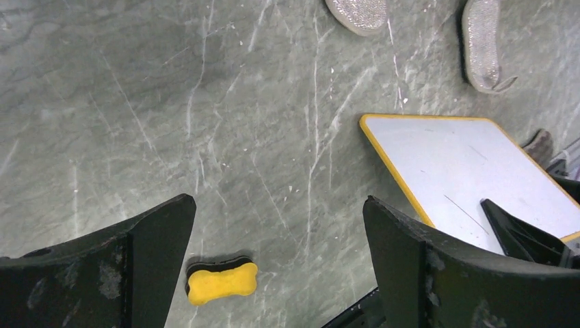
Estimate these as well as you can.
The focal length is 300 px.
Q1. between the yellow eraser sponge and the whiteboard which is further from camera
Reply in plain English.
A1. Between the yellow eraser sponge and the whiteboard, the object deeper in the scene is the whiteboard.

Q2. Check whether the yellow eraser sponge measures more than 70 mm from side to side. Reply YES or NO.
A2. NO

